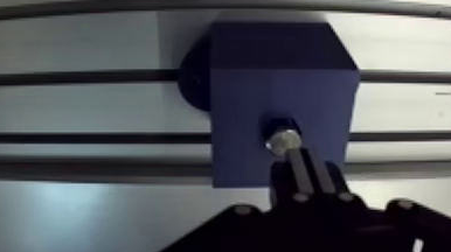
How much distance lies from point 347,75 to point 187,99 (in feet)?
0.364

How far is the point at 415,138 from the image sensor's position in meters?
0.326

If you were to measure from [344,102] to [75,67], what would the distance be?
176 mm

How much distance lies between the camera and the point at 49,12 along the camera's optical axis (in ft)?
0.889

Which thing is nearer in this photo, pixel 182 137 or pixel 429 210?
pixel 429 210

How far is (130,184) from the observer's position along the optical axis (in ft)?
1.079

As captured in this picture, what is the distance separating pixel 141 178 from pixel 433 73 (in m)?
0.228

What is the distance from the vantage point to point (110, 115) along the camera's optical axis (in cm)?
31.0

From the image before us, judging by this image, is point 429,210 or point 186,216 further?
point 186,216

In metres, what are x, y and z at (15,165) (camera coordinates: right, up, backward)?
(-0.168, -0.032, -0.331)

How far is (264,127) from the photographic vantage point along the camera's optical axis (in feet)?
0.766

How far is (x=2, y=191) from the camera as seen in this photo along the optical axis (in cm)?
33.3

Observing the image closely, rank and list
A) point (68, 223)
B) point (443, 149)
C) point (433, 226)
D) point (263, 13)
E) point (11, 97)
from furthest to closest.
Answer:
1. point (68, 223)
2. point (443, 149)
3. point (11, 97)
4. point (263, 13)
5. point (433, 226)

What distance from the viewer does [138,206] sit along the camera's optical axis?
341 millimetres

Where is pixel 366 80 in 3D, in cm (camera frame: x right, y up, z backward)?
(9.8, 3.2, -30.0)

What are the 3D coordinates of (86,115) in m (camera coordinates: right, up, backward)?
(-0.100, 0.007, -0.310)

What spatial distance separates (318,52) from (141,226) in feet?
0.677

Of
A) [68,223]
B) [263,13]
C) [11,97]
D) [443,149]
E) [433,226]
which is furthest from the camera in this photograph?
[68,223]

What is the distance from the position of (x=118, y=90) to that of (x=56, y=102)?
0.048 metres

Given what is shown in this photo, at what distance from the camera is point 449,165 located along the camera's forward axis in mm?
335

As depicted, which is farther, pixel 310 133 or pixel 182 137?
pixel 182 137

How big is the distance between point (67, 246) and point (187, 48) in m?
0.211

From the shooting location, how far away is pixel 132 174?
330 mm
